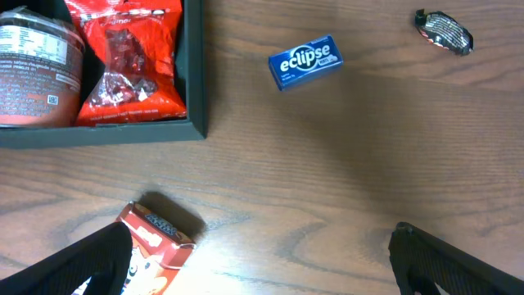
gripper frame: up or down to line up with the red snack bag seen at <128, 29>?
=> You'd move up.
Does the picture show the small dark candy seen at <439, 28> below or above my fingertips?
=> In the picture, the small dark candy seen at <439, 28> is above the fingertips.
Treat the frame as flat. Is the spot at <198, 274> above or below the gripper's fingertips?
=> In the frame, the spot at <198, 274> is below the gripper's fingertips.
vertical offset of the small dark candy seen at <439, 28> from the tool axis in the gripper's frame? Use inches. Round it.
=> Go 3 in up.
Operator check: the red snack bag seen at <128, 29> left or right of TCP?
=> My answer: left.
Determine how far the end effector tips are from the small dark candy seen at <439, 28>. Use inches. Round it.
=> It's 14 in.
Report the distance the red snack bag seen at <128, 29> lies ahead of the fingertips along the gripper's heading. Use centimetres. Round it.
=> 21 cm more.
